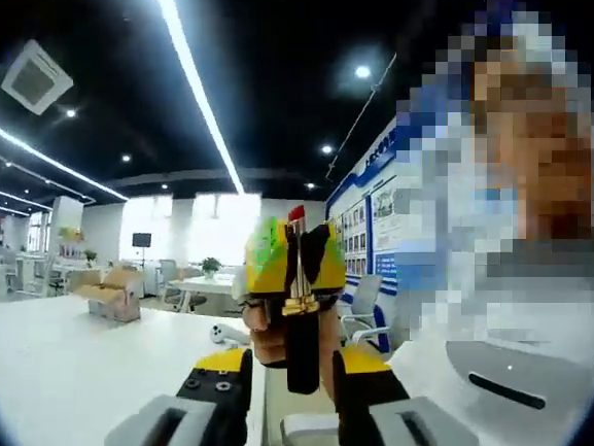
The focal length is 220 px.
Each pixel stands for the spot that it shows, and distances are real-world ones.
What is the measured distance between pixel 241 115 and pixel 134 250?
411.6 centimetres

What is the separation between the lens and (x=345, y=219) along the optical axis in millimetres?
3719

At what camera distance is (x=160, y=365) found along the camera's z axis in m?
0.341

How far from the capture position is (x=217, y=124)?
2290mm

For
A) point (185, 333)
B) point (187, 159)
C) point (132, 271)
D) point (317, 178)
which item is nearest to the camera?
point (185, 333)

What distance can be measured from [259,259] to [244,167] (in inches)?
165.57

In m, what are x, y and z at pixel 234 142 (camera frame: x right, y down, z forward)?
(-0.996, -1.313, 3.241)

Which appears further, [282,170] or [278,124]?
[282,170]

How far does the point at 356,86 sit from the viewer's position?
2.085m

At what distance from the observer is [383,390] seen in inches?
2.13

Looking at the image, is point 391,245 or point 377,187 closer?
point 391,245

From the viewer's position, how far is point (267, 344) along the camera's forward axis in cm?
17.6

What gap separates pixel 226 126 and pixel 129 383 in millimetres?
3182

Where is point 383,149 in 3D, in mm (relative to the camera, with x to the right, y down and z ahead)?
(1050, -912, 2409)

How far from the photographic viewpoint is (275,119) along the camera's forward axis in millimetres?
2772

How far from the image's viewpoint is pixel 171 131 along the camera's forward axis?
2.713 meters

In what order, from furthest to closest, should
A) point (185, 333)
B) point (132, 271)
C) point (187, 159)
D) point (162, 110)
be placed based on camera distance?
point (187, 159) > point (162, 110) > point (132, 271) > point (185, 333)

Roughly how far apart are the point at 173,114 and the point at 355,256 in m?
3.333

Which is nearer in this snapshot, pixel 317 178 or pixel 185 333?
pixel 185 333

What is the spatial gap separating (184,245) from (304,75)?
418.4cm

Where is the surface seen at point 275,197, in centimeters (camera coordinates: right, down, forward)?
(-51.6, -62.1, 518.6)

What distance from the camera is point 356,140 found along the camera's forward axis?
3158 mm

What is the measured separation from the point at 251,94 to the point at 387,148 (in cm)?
171.2
